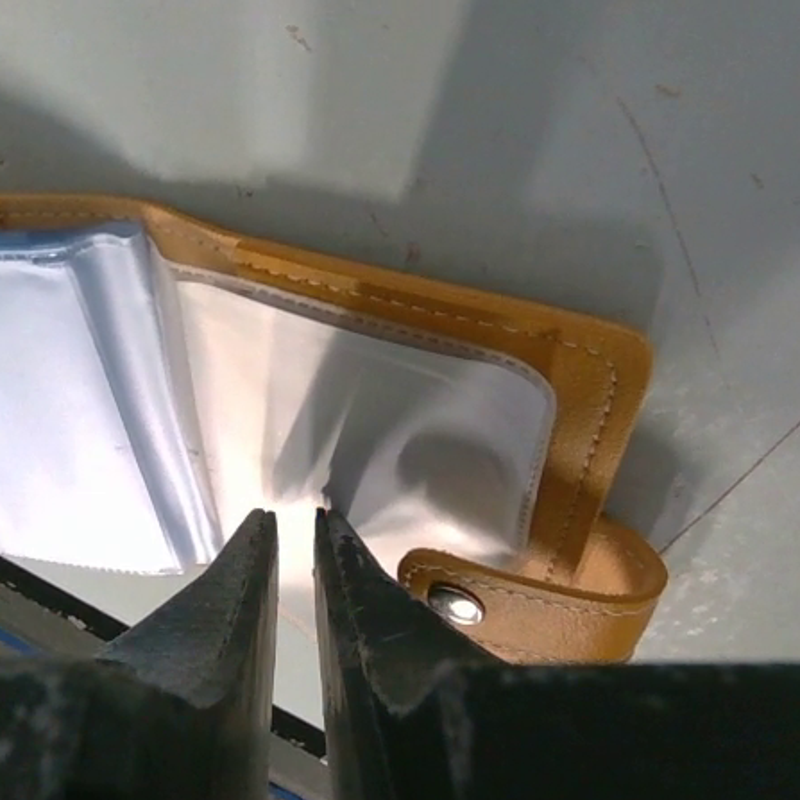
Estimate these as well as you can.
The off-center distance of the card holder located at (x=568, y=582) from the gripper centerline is 4.8 cm right.
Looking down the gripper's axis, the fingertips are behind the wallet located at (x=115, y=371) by 1.1 cm.
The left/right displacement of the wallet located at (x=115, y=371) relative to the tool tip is 3.1 cm left.
